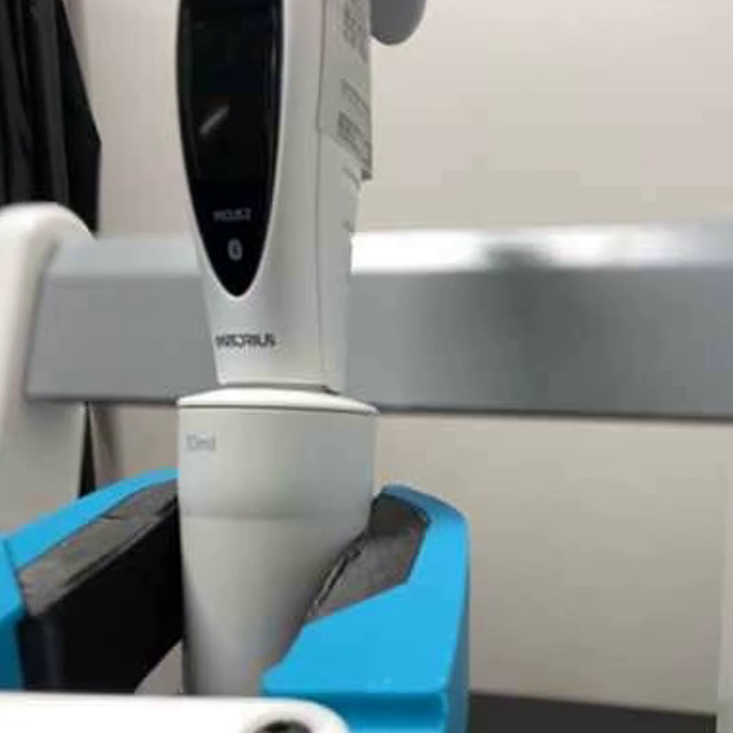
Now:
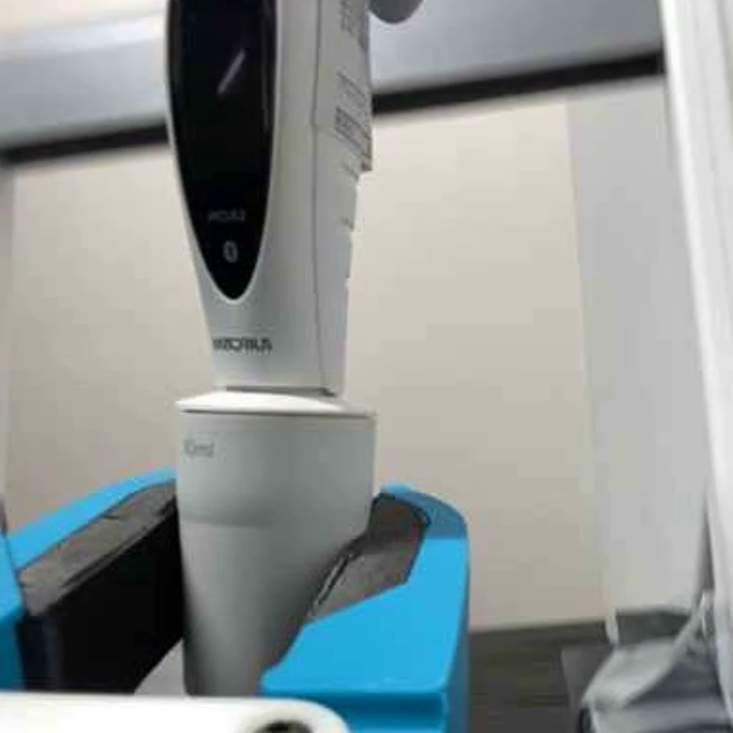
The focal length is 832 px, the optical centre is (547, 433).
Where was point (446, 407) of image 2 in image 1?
[568, 433]
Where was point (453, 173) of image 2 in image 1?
[603, 182]
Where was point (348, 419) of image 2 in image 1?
moved
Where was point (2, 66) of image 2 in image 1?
[68, 305]
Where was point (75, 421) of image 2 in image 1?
hidden
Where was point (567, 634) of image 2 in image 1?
[670, 730]
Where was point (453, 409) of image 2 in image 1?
[576, 436]
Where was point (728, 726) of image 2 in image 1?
out of view
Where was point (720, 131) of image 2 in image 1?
out of view
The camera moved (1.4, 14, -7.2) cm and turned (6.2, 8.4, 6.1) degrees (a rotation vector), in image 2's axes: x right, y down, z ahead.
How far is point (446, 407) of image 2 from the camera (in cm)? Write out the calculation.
Match in image 1: (568, 433)
Lens distortion: small
With the camera's turn undone = (568, 433) rotated by (-6.2, -8.4, -6.1) degrees = (450, 528)
Shift in y = 528 − 407 = 121 px
Pixels from centre = 528 − 433 = 95 px
Depth = (focal length × move down − pixels from centre × move ahead) ÷ shift = (832 × 14 − 95 × (-7.2)) ÷ 121 = (11648 − (-684)) ÷ 121 = 12332 ÷ 121 = 101.9 cm
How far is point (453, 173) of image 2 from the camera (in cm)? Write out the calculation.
Match in image 1: (603, 182)
Lens distortion: small
With the camera's turn undone = (603, 182) rotated by (-6.2, -8.4, -6.1) degrees = (459, 279)
Shift in y = 279 − 173 = 106 px
Pixels from centre = 279 − 433 = -154 px
Depth = (focal length × move down − pixels from centre × move ahead) ÷ shift = (832 × 14 − (-154) × (-7.2)) ÷ 106 = (11648 − 1108.8) ÷ 106 = 10539.2 ÷ 106 = 99.4 cm
